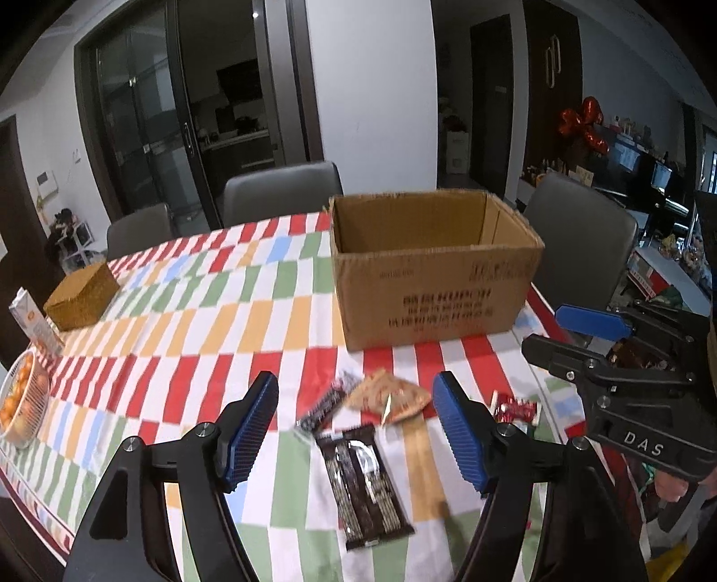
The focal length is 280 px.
Operator: Under 1 meter from the camera, the spot at pixel (453, 185)? Yes or no?
Robot: No
Operator: Work out how much farther the spot at pixel (241, 92) lies from the camera than the spot at pixel (425, 316) does. In m, please. Leave out the unit.
Robot: 2.191
Operator: Say whether the spot at pixel (372, 269) sits closer to the lens than the spot at pixel (329, 267) does. Yes or no?
Robot: Yes
Operator: What's the distance from my viewpoint to the spot at pixel (470, 271), in m? Leave out the unit.
Robot: 0.260
